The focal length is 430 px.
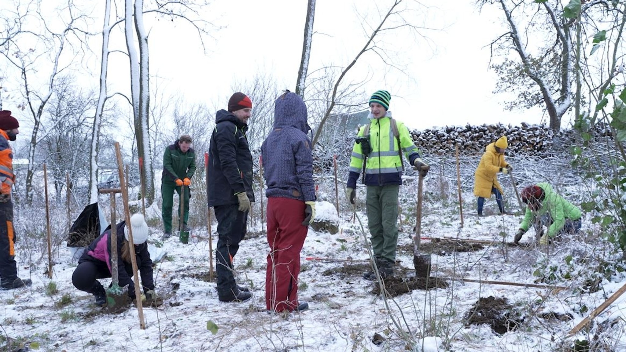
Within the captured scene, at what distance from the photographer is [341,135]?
647 inches

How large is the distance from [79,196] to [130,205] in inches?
345

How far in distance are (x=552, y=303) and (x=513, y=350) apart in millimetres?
833

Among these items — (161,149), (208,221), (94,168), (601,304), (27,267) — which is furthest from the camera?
(161,149)

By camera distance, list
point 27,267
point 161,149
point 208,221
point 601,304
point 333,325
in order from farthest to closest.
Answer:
point 161,149
point 27,267
point 208,221
point 333,325
point 601,304

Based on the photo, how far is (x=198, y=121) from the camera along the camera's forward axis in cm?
2512

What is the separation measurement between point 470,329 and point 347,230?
4.94 meters

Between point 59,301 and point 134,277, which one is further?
point 59,301

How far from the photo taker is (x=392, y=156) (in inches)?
162

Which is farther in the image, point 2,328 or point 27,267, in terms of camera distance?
point 27,267

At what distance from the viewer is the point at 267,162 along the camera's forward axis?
332 cm

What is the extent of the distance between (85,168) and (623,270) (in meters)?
22.8

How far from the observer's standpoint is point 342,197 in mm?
11109

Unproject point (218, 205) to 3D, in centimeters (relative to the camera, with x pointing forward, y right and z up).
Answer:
(366, -81, -25)

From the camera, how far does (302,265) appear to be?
5141 millimetres

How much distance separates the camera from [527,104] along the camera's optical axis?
15.1 metres

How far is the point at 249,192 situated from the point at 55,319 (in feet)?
6.20

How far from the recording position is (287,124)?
3.29m

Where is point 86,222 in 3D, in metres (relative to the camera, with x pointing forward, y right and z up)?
(5.29, -2.81, -0.57)

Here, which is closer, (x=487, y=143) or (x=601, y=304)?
(x=601, y=304)

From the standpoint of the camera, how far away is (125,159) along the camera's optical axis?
27.3 metres

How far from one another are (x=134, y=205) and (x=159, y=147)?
14.9 meters

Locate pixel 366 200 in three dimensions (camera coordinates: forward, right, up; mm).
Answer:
(4301, 544, -250)
